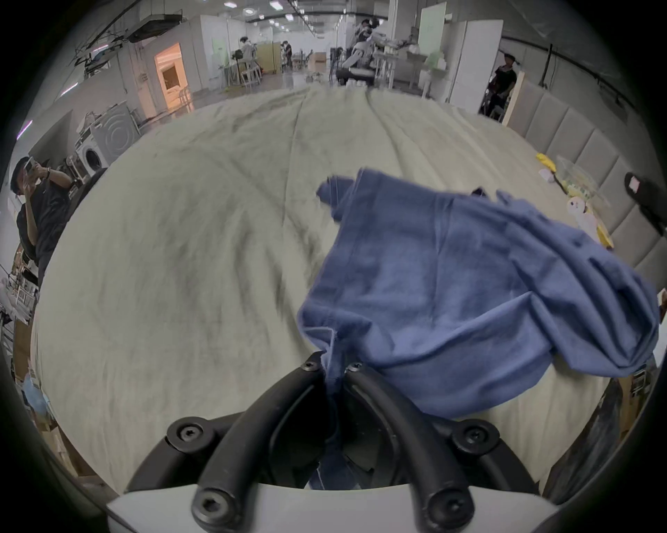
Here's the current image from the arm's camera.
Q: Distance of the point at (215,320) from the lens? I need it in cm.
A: about 13.4 cm
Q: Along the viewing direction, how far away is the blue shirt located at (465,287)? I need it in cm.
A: about 14.2 cm
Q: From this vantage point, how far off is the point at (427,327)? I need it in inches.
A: about 5.0 in
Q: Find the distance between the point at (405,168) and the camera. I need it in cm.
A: about 24.2 cm
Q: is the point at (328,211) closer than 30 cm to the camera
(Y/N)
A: Y
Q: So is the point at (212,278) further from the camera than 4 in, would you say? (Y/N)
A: Y
